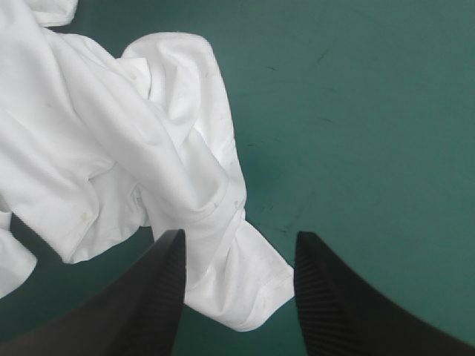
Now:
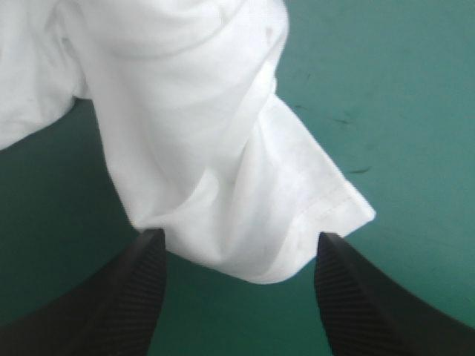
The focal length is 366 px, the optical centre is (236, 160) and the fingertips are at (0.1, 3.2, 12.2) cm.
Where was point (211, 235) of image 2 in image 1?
[214, 300]
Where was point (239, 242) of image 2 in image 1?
[229, 303]
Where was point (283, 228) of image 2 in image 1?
[253, 294]
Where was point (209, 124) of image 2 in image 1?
[210, 244]
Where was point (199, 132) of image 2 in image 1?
[206, 248]
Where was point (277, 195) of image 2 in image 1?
[249, 275]
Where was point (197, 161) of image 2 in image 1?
[205, 261]
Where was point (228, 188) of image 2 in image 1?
[221, 273]
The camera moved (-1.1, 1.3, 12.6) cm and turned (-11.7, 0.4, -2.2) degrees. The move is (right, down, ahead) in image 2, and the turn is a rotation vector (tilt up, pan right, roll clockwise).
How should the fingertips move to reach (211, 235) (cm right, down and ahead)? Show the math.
Same point in image 1: (214, 300)
Lens distortion: small, but there's too little parallax to triangulate reliably
Depth by eye ≈ 13.4 cm
Right of the camera = (x - centre x) * depth / focal length = (211 - 236) * 13.4 / 366 = -0.9 cm
Down from the camera = (y - centre y) * depth / focal length = (235 - 160) * 13.4 / 366 = 2.7 cm
Offset = (right, down, depth) - fingertips = (-0.9, 2.7, 13.4) - (0.1, 3.2, 12.2) = (-1.0, -0.5, 1.2) cm
Between the fingers? maybe
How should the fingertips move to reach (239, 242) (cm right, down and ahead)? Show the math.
Same point in image 1: (229, 303)
Lens distortion: small, but there's too little parallax to triangulate reliably
Depth by eye ≈ 13.6 cm
Right of the camera = (x - centre x) * depth / focal length = (239 - 236) * 13.6 / 366 = 0.1 cm
Down from the camera = (y - centre y) * depth / focal length = (242 - 160) * 13.6 / 366 = 3.0 cm
Offset = (right, down, depth) - fingertips = (0.1, 3.0, 13.6) - (0.1, 3.2, 12.2) = (0.0, -0.2, 1.4) cm
Between the fingers? maybe
